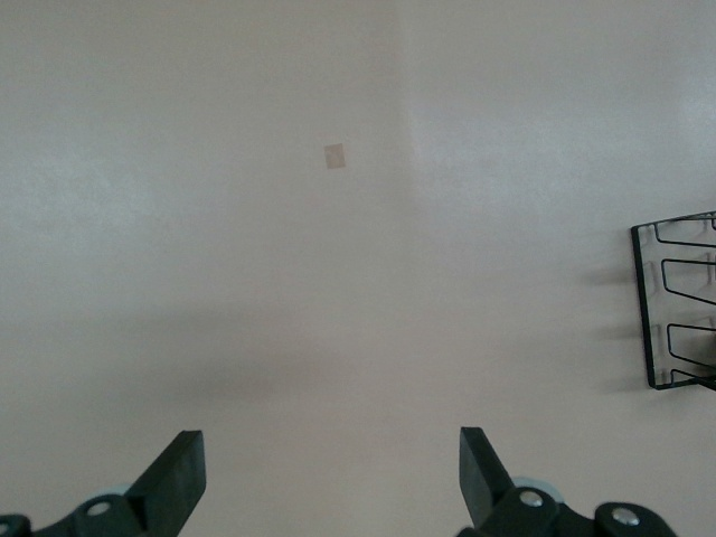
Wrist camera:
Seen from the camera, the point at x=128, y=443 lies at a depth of 58.6 cm.
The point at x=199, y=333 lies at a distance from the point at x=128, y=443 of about 18.4 cm.
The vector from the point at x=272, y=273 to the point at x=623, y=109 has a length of 50.4 cm.
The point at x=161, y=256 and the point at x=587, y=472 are 65.2 cm apart.
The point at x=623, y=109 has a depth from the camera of 55.7 cm.
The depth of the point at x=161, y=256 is 56.4 cm.
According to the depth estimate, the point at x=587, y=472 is 60.1 cm from the camera.
